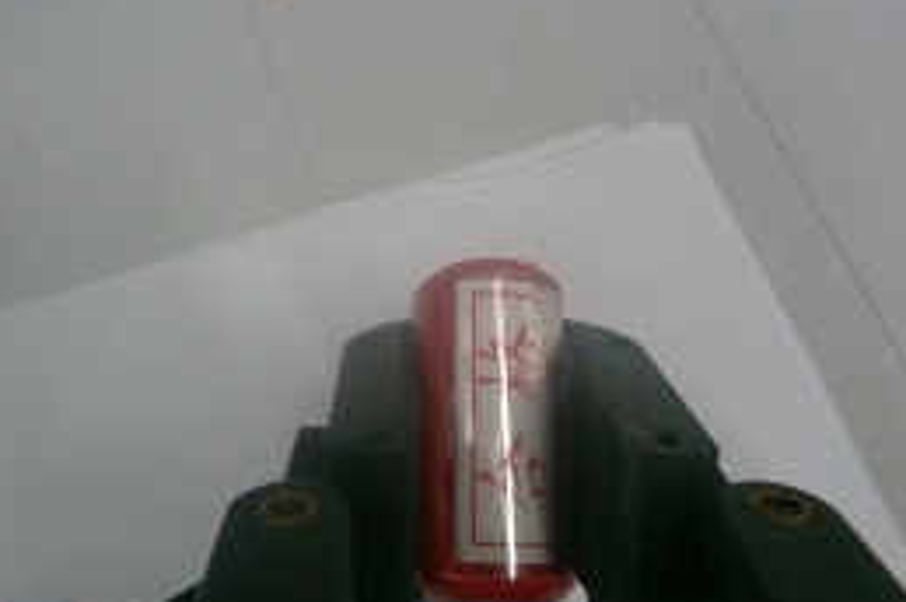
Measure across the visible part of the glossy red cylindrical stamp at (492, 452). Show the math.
Physical size: about 4.3 cm
Edges: (487, 260), (497, 599)
Apparent size = sqrt((497 - 487)^2 + (599 - 260)^2) = 339 px
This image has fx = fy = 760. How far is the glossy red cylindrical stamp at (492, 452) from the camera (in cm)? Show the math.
Depth = focal length * physical size / apparent size = 760 * 4.3 / 339 = 9.6 cm
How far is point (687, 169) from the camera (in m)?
0.150
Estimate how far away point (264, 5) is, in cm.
16.1
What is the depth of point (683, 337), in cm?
14.0
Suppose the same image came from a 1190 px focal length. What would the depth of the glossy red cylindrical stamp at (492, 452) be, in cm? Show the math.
Depth = focal length * physical size / apparent size = 1190 * 4.3 / 339 = 15.1 cm
